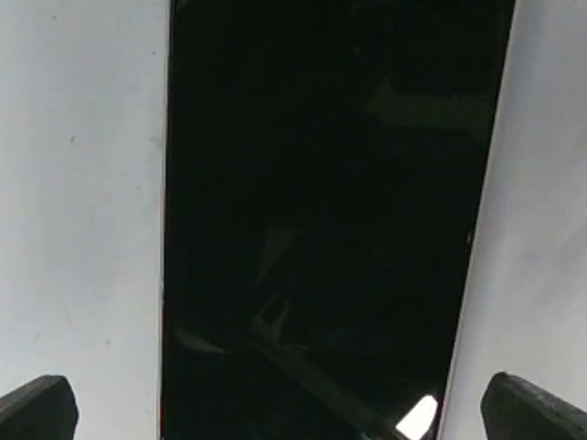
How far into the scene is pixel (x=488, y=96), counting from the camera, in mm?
154 millimetres
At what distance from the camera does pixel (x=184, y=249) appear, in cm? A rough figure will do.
17 centimetres
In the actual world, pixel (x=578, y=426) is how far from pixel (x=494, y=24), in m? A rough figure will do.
0.08 metres
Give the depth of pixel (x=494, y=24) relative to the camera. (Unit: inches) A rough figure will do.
6 inches
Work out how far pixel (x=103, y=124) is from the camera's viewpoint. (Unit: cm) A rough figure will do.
17 centimetres
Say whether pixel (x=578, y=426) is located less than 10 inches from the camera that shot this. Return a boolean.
True
